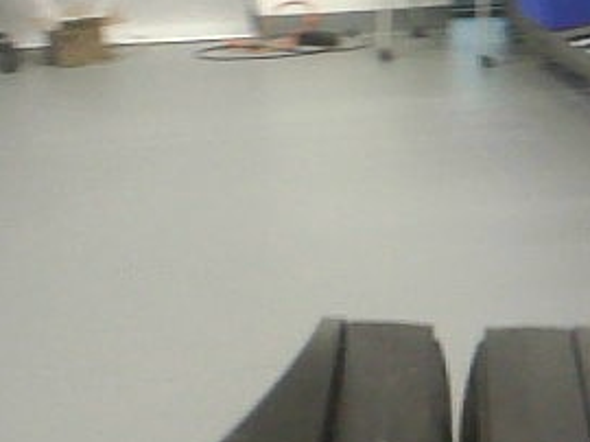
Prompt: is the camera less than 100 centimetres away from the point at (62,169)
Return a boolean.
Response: false

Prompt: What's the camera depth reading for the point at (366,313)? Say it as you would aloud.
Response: two hundred twenty-three centimetres

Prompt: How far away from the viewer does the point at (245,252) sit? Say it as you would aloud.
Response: two hundred forty-five centimetres

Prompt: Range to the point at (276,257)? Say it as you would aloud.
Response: two hundred forty-three centimetres

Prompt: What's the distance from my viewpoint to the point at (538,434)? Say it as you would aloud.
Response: nine centimetres

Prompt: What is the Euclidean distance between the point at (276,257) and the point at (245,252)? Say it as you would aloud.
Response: seven centimetres

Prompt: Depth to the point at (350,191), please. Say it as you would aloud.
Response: two hundred seventy-seven centimetres

